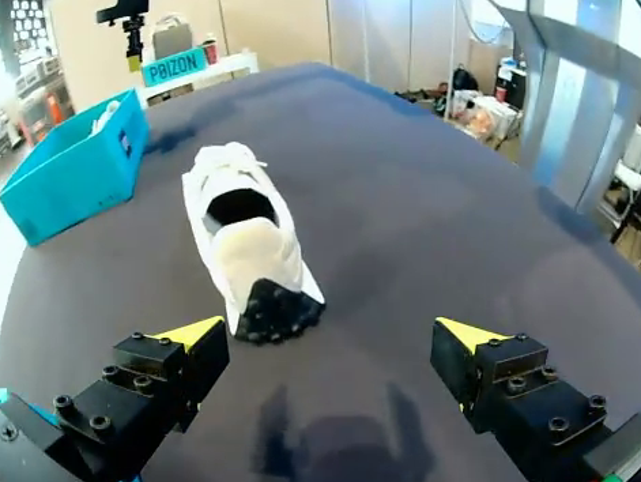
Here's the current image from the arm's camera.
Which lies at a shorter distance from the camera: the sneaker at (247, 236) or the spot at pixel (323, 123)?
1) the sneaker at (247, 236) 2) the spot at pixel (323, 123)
1)
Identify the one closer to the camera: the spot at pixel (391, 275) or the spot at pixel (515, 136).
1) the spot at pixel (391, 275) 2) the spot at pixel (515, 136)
1)
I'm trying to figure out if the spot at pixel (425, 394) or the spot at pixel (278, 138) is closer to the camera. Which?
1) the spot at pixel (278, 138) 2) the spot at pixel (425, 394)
2)
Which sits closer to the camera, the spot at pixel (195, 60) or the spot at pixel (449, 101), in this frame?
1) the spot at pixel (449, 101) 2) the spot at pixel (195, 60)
2)
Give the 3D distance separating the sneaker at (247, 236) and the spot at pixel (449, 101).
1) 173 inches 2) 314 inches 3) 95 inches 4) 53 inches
3)
